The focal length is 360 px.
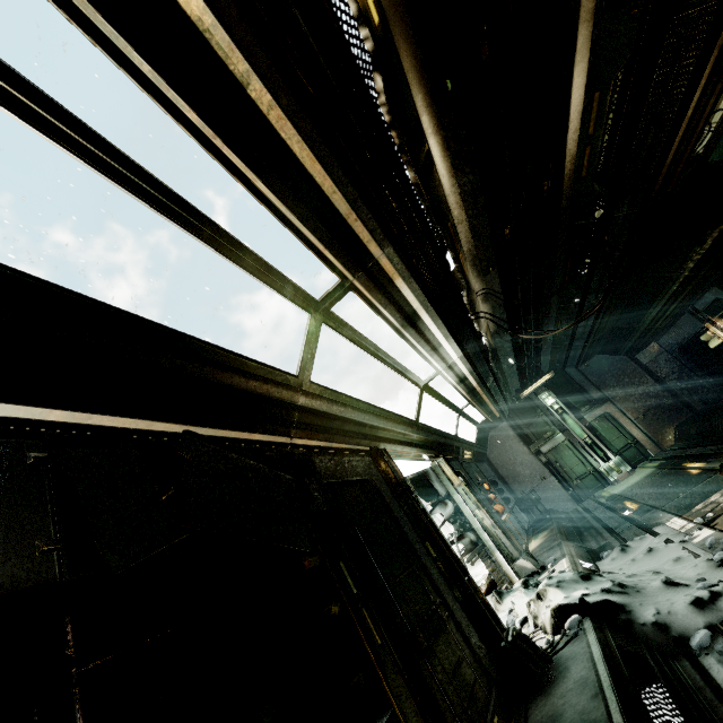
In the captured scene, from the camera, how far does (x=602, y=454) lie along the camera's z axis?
44.6 ft

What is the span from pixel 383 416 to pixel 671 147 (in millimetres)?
5067

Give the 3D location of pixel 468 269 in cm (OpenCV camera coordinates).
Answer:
(163, -140, 551)

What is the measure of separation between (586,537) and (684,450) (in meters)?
4.94

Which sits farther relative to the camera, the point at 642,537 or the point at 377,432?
the point at 642,537

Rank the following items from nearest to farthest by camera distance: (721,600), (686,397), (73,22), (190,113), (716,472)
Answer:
(73,22) < (190,113) < (721,600) < (716,472) < (686,397)

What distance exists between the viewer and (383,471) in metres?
4.45

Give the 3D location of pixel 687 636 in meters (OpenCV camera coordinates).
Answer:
(3.07, 2.59, 3.41)

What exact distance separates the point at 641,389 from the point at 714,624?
13.1 metres

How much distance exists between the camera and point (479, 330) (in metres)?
7.13

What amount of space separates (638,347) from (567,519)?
22.3 feet

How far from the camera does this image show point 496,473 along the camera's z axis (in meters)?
15.3

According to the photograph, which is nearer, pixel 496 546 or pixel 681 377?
pixel 496 546

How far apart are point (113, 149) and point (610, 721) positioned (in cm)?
449

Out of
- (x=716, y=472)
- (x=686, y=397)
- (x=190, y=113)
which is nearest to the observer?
(x=190, y=113)

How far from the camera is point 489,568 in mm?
7117

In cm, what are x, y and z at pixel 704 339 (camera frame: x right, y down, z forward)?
(1105, -71, 1165)

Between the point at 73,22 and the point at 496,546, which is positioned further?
the point at 496,546

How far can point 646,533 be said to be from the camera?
6605 millimetres

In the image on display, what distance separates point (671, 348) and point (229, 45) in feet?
55.7

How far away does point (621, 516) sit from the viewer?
8578mm

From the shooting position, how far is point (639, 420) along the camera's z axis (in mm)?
13734

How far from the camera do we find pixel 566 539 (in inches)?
326
